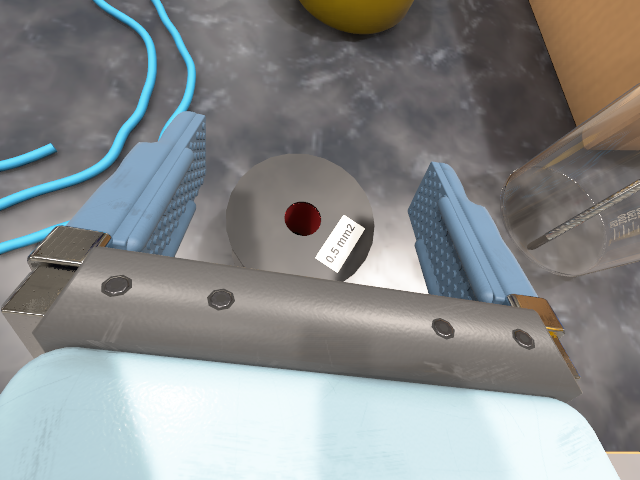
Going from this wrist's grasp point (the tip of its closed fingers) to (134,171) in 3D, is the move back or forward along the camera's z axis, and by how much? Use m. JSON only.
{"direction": "back", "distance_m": 0.052}

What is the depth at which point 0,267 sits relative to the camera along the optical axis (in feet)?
0.63

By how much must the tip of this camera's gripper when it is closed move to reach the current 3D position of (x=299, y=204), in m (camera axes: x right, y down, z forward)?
(-0.010, 0.012, 0.038)

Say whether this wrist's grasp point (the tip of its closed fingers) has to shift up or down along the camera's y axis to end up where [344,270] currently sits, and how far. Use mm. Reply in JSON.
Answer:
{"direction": "down", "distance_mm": 48}

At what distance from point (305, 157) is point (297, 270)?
6.6 cm

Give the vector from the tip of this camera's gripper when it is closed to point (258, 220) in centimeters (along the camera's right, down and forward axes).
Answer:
(-3.1, 2.2, 2.6)

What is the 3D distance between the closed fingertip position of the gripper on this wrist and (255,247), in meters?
0.05

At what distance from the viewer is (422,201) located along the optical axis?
14.9cm

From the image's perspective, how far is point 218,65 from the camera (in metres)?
0.26

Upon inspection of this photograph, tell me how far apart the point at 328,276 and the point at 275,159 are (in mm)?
72

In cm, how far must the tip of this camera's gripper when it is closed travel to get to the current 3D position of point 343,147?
11.9

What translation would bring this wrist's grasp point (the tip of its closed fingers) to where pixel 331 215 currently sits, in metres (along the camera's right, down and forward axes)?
(0.008, 0.019, 0.035)

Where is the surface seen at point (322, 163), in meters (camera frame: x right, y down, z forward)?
(0.001, -0.044, 0.195)

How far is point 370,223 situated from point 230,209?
2.97 inches

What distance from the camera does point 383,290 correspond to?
71mm

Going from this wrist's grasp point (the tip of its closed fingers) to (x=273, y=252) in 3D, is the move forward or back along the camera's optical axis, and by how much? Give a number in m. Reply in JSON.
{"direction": "forward", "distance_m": 0.022}

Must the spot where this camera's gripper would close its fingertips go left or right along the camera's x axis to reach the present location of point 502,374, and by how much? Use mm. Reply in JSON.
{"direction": "right", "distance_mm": 35}

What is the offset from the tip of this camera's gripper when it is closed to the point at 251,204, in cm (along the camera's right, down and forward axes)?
(-3.5, 1.3, 2.8)

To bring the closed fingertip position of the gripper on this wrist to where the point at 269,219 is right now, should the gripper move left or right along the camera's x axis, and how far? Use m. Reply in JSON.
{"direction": "left", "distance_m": 0.025}

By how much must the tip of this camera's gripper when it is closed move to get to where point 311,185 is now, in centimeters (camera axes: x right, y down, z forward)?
(-0.3, 0.2, 3.9)
